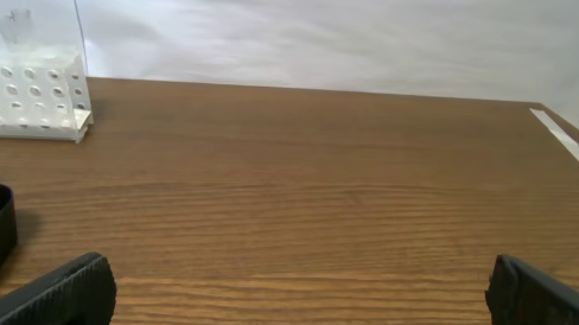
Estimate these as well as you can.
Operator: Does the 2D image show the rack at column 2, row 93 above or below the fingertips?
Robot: Above.
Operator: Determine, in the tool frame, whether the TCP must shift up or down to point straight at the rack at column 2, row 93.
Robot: Down.
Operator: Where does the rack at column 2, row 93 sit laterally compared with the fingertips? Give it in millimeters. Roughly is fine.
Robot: Left by 308 millimetres.
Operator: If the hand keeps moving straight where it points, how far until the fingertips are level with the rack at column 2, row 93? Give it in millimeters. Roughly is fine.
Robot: ~299 millimetres.
